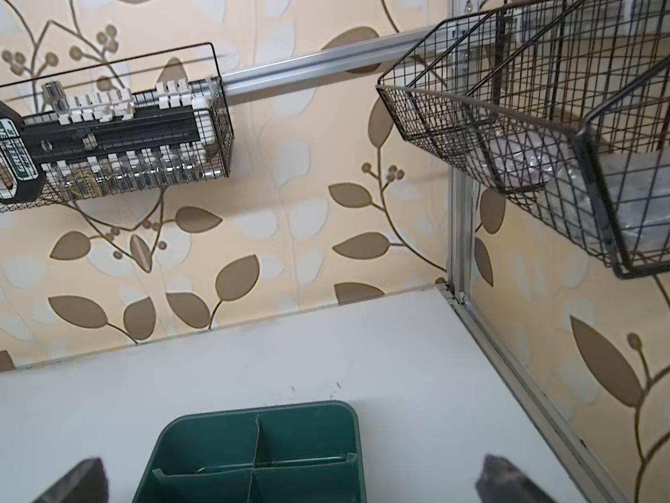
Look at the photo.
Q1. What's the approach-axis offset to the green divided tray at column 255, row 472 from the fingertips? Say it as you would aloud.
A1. Two hundred seven millimetres.

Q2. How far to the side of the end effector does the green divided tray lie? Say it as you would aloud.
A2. Left by thirty-seven millimetres.

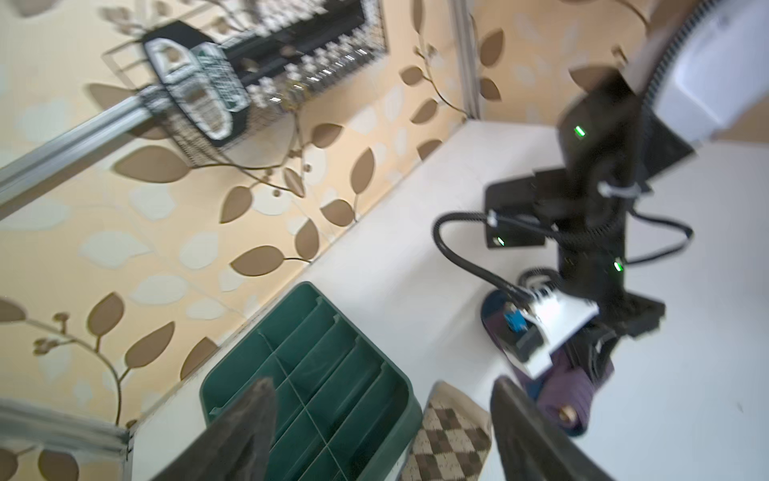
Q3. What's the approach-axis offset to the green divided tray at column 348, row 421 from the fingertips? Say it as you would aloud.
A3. One hundred forty-five millimetres.

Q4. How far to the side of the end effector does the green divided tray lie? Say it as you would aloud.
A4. Left by forty-two millimetres.

